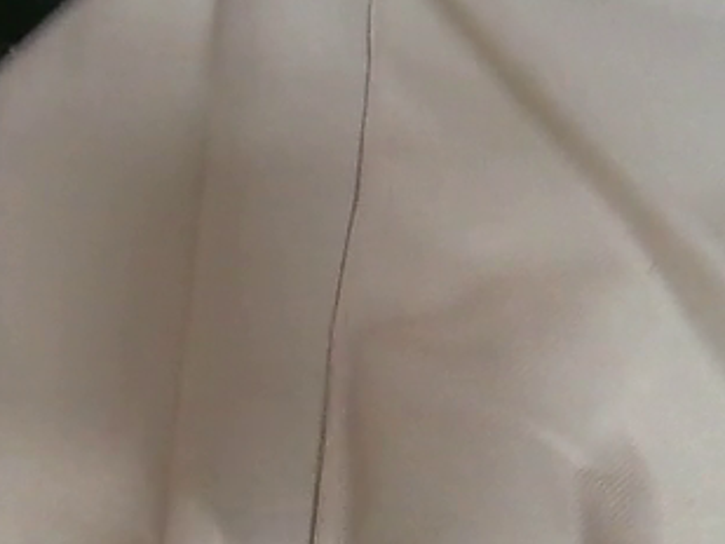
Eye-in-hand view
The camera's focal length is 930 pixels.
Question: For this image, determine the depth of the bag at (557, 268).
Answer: 7.3 in

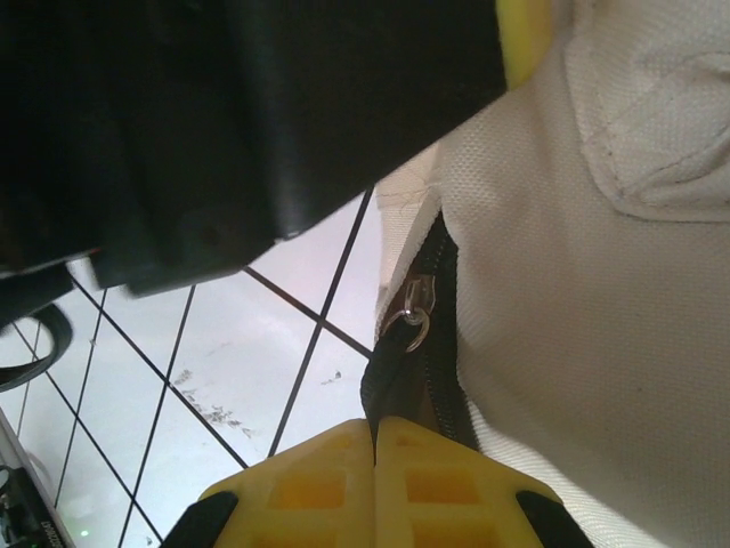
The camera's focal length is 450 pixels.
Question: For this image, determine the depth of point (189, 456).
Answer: 11.0 in

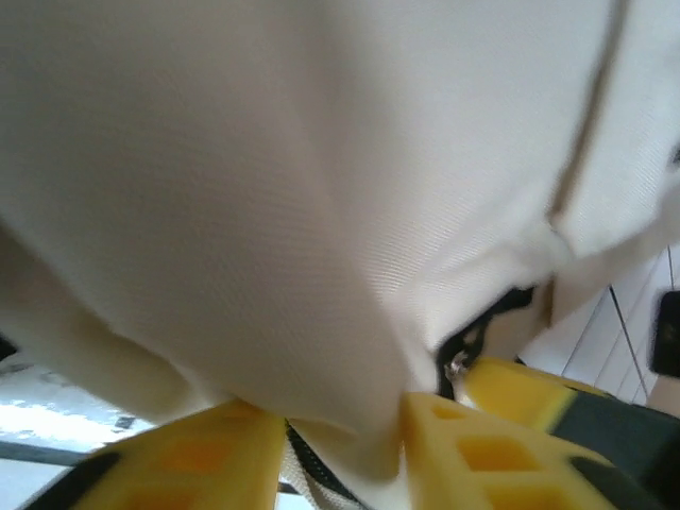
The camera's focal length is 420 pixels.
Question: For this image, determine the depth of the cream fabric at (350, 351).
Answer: 3.3 in

